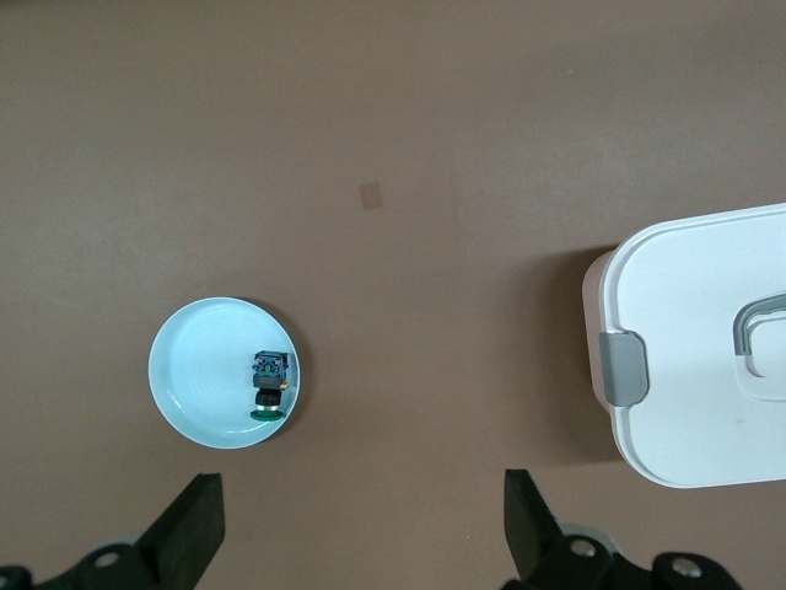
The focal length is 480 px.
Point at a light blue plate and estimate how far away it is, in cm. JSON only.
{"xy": [205, 344], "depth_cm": 58.3}
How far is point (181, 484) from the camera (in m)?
0.602
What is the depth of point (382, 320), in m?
0.568
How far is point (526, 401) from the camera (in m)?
0.567
